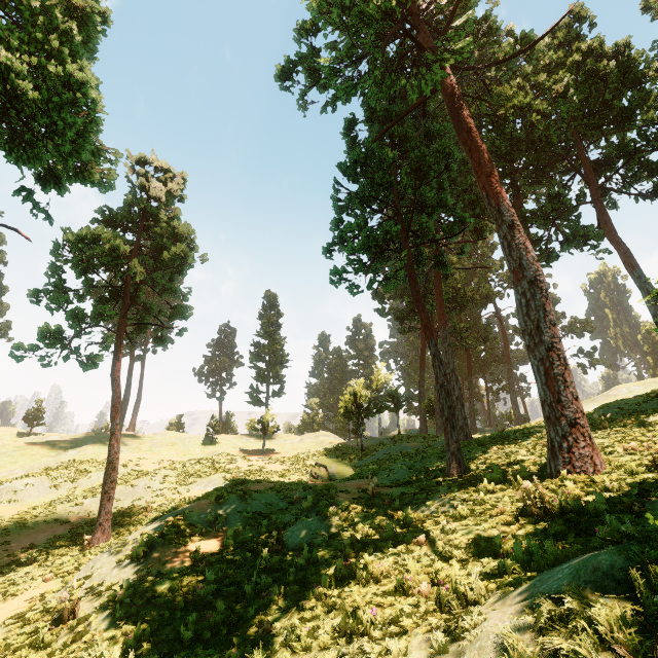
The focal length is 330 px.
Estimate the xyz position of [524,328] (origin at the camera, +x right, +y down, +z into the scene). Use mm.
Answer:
(7032, -18, 11812)

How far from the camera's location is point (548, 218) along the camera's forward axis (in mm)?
23281

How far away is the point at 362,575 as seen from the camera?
725cm

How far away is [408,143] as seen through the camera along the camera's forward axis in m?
19.3

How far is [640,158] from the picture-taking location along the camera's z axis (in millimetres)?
22922

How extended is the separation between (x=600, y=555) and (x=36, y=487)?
33.3m

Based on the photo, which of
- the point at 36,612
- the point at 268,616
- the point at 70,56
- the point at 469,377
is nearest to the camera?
the point at 268,616

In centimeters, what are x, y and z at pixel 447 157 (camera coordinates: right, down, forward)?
(646, -932, 1791)

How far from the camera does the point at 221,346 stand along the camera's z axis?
209 feet

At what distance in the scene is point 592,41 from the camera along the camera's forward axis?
21.0 meters

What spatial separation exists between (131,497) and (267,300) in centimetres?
3826

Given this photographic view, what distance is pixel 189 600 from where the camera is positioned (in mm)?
8367

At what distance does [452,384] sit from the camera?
24906mm

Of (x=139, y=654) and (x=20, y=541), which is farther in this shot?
(x=20, y=541)

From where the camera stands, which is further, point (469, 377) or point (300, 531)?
point (469, 377)

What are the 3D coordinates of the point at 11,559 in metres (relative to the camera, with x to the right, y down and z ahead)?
(-14.88, 10.82, 15.43)

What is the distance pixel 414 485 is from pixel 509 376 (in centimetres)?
4311

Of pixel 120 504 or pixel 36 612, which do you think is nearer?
pixel 36 612

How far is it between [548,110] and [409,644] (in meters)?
28.6

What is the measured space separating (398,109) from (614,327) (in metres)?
85.7

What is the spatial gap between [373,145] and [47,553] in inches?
974

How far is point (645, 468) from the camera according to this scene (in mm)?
9422

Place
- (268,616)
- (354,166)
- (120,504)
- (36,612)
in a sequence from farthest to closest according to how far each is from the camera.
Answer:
(120,504)
(354,166)
(36,612)
(268,616)
